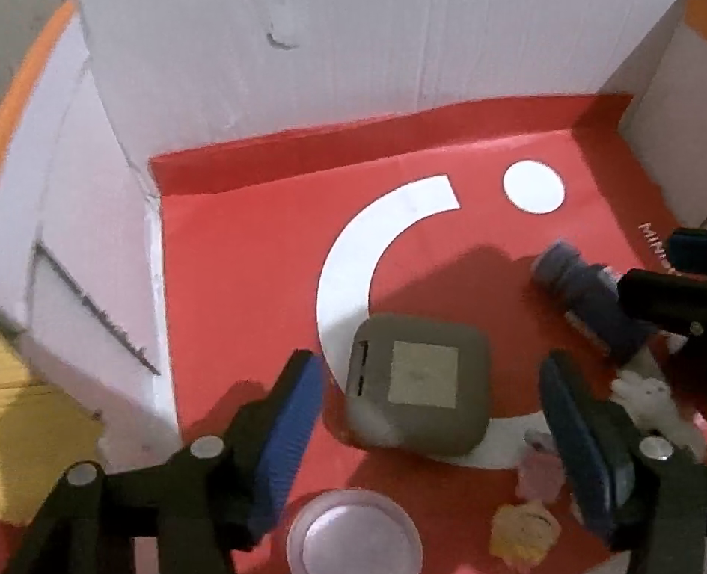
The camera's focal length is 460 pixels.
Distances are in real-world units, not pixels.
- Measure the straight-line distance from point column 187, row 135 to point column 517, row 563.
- approx. 20.3 centimetres
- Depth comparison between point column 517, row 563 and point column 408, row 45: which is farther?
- point column 408, row 45
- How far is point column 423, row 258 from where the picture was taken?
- approx. 19.6 centimetres
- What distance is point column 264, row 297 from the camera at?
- approx. 18.6 centimetres
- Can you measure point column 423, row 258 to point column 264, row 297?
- approx. 6.9 centimetres
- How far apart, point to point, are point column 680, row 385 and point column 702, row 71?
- approx. 15.9 centimetres
